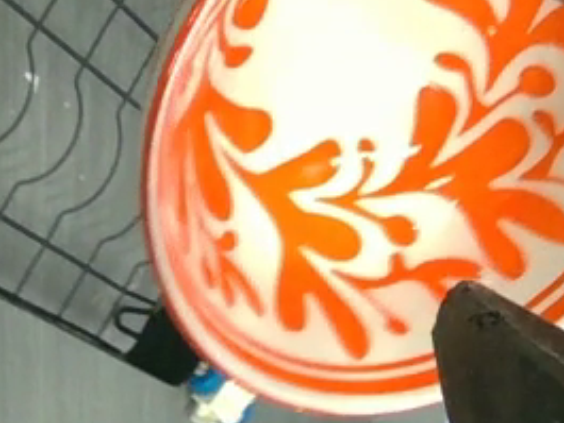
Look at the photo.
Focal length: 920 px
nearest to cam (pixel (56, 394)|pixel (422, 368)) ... pixel (422, 368)
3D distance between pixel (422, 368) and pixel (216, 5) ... 8.9 centimetres
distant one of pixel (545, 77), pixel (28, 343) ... pixel (28, 343)
